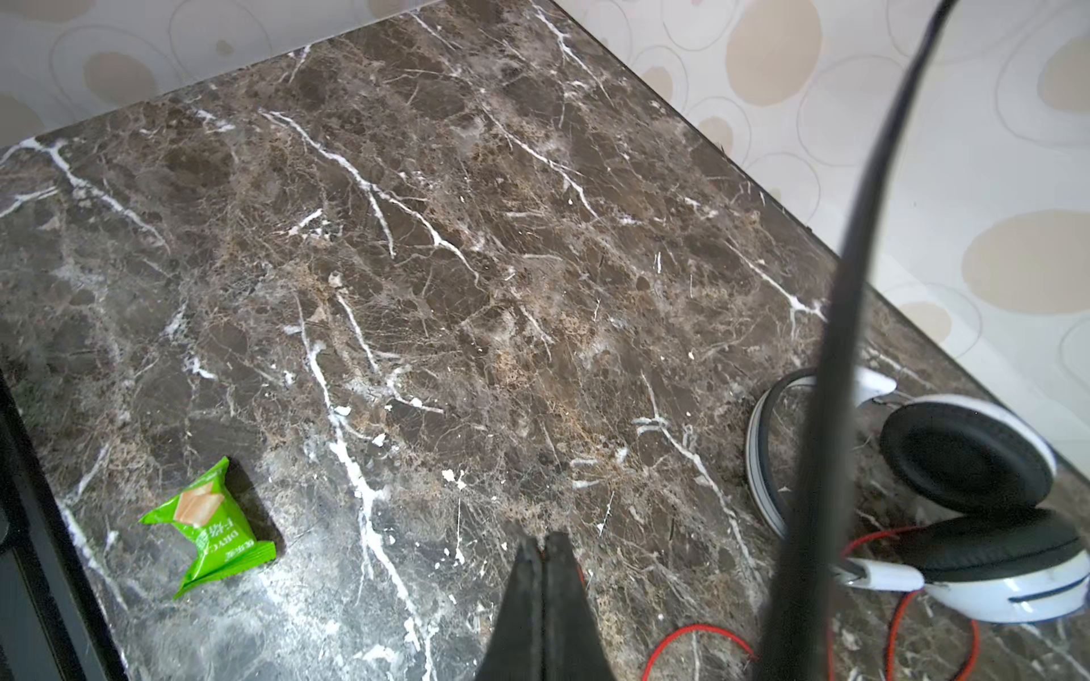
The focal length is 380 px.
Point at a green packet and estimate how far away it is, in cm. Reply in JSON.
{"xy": [202, 512], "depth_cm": 25.3}
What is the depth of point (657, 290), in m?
0.407
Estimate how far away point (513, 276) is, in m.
0.389
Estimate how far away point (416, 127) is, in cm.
44.5
